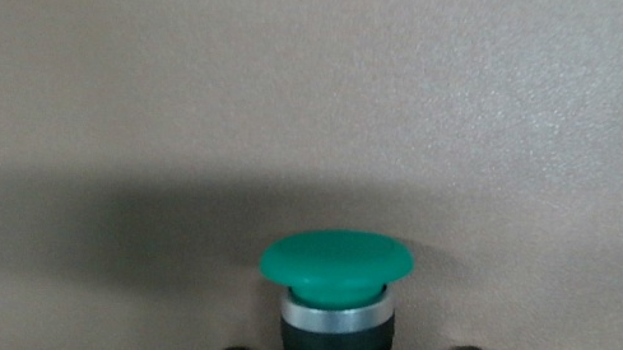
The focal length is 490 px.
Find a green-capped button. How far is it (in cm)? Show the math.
Position in the image: (336, 269)
Opposite edges: (260, 269), (410, 269)
Span in pixels = 410 - 260 = 150 px
True span ≈ 3.6 cm
Distance from the camera = focal length · true span / span in pixels = 490 · 3.6 / 150 = 11.8 cm
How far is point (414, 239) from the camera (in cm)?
13.8
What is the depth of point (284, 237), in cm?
13.8
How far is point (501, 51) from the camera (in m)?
0.134
